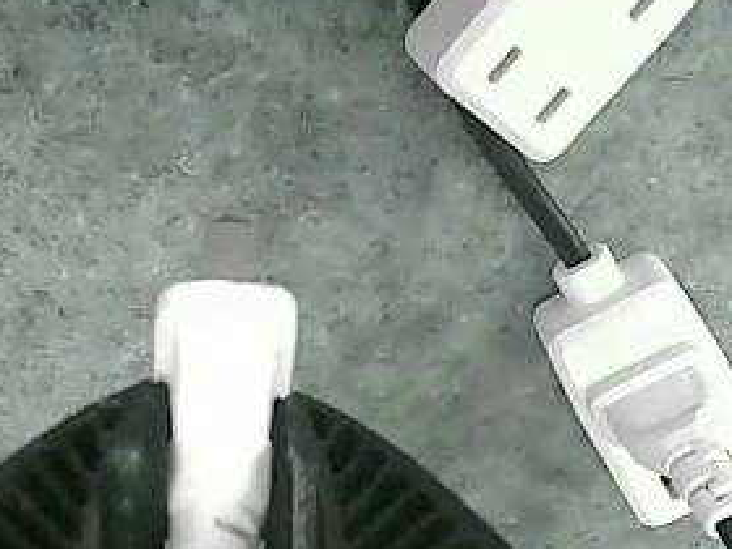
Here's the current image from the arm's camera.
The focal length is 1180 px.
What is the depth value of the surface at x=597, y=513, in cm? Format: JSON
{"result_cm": 26}
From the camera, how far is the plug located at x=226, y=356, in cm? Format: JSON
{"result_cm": 13}
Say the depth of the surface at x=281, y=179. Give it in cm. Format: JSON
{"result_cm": 22}
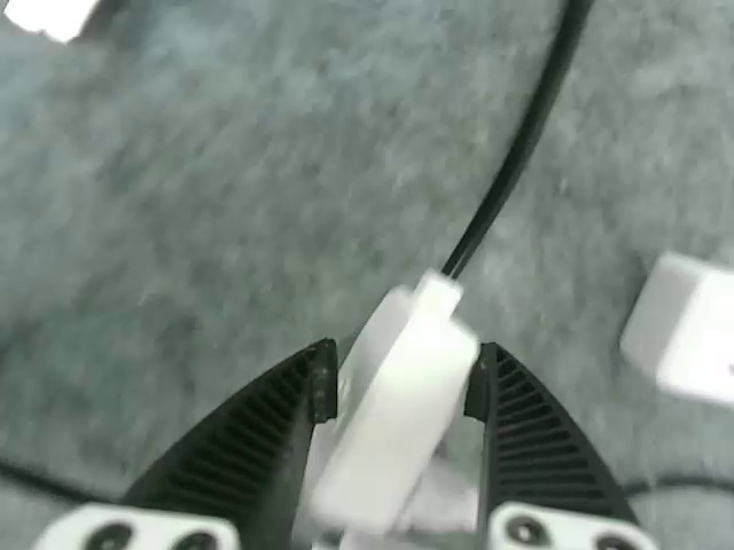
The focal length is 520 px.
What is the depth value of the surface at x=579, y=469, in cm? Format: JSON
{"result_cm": 9}
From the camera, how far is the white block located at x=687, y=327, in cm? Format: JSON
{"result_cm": 12}
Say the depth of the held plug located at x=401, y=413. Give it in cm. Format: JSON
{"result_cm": 11}
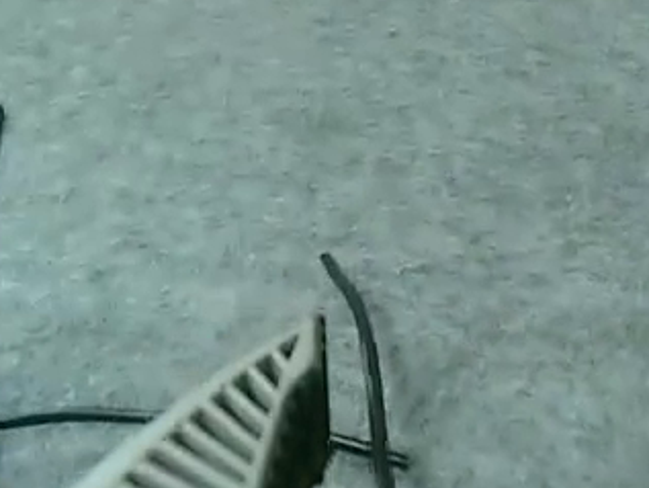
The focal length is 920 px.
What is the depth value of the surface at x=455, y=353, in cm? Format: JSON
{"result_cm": 30}
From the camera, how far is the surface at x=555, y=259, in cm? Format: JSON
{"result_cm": 31}
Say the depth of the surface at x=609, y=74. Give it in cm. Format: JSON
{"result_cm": 37}
